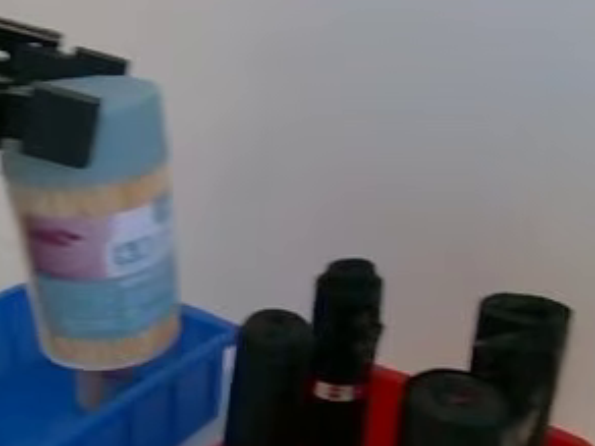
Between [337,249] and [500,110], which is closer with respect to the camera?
[500,110]

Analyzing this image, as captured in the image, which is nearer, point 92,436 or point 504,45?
point 92,436

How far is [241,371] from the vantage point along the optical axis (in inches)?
14.41

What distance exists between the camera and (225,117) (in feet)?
2.194

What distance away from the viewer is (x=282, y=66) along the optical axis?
63.0cm

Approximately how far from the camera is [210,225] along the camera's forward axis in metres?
0.706

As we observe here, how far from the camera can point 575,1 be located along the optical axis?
51.7 cm

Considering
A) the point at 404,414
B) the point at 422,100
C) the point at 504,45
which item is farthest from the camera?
the point at 422,100

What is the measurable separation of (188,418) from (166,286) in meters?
0.323

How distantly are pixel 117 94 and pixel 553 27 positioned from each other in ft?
1.240

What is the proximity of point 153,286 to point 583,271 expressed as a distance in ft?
1.282

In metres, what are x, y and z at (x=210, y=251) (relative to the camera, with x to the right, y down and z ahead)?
(-0.078, 0.026, 0.714)

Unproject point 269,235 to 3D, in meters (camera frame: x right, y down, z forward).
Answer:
(-0.024, 0.011, 0.676)

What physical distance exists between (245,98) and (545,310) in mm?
322

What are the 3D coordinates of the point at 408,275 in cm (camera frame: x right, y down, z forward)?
(8.3, 4.1, 62.1)

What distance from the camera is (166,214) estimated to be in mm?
238

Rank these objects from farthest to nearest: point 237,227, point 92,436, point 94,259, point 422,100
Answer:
point 237,227, point 422,100, point 92,436, point 94,259

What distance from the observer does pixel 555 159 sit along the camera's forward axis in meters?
0.545

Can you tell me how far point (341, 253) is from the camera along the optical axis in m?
0.646

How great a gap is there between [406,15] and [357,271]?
20.9 cm

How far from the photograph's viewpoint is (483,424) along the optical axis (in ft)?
1.044

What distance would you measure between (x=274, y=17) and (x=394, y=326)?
0.837 feet

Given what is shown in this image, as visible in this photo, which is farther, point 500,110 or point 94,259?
point 500,110
